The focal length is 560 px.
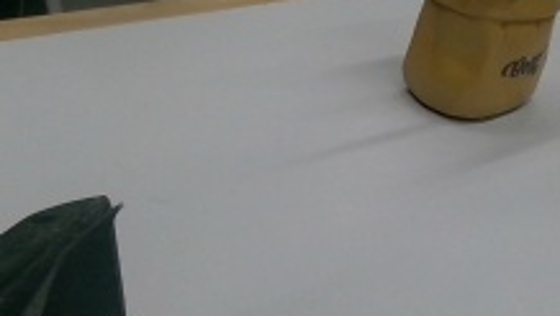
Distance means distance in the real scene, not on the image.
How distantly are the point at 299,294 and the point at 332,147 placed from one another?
0.104 metres

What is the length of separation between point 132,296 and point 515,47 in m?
0.225

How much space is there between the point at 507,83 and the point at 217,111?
16.2cm

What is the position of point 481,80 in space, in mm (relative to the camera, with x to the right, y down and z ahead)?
(110, -42, 296)

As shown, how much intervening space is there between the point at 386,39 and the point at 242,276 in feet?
0.859

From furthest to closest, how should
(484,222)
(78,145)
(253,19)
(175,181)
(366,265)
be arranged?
(253,19), (78,145), (175,181), (484,222), (366,265)

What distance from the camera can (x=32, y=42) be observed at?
39.1 cm

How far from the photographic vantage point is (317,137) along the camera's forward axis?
29.8 centimetres

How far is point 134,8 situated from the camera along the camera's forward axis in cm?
45.3

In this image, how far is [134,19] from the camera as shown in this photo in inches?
17.16

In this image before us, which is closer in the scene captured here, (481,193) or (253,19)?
(481,193)

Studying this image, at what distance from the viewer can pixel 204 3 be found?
0.506m

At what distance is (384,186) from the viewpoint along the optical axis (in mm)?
261

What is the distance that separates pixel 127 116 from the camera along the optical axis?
31.2 centimetres

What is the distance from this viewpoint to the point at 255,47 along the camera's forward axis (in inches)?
15.61

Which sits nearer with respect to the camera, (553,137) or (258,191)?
(258,191)

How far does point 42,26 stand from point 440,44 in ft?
0.943

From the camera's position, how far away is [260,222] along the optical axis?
239 mm

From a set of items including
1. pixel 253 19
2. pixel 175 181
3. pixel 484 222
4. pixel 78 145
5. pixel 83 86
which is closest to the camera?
pixel 484 222

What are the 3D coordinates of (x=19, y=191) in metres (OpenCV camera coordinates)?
(-0.112, 0.015, 0.254)

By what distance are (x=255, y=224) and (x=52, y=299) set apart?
16.8 centimetres

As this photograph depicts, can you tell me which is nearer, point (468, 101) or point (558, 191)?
point (558, 191)

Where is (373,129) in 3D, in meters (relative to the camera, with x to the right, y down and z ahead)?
(0.052, -0.015, 0.305)
